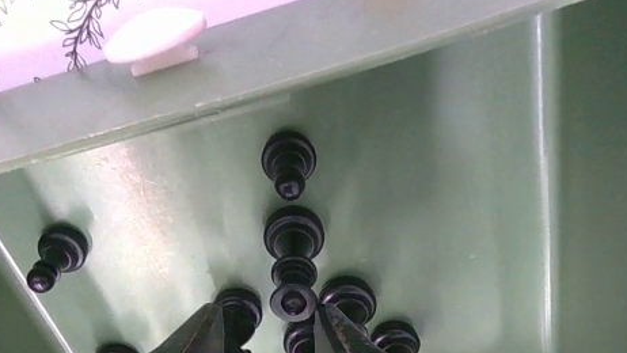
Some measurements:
Operator: Before I do anything, I need to know how wide the black pawn at (63, 246) is.
Robot: 1.3 centimeters.
